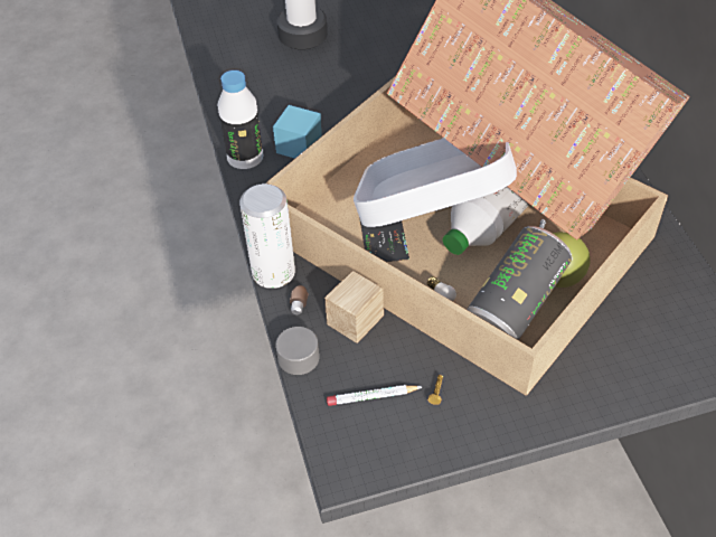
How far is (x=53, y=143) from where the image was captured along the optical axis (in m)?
2.480

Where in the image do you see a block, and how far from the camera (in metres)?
(355, 305), 1.059 metres

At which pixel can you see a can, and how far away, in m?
(267, 235), 1.070 m

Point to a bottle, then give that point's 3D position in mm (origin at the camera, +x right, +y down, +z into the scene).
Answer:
[239,122], at (-154, -191, 1222)

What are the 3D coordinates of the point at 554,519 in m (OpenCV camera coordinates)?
(0.371, 0.474, 1.767)

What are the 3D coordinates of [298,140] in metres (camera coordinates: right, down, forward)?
(-0.081, -0.173, 1.267)

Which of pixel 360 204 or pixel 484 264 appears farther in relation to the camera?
pixel 484 264

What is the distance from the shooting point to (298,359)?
3.422 feet

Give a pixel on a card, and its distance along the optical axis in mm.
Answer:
(386,242), 1187 mm

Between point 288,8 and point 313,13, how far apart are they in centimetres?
4.1

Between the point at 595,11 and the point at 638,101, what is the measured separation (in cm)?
58.9

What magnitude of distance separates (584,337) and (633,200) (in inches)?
7.69

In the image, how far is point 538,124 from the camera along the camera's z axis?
1.080 meters

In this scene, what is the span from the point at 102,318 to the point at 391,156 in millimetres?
1085

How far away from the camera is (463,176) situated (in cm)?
104.9

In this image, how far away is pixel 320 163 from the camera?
4.026 feet

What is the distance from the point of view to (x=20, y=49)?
2.748 metres

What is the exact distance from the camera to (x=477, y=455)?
0.994 m

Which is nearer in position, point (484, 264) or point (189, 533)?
point (484, 264)

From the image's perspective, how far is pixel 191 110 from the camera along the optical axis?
255.4cm

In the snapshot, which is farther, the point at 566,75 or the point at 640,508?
the point at 640,508
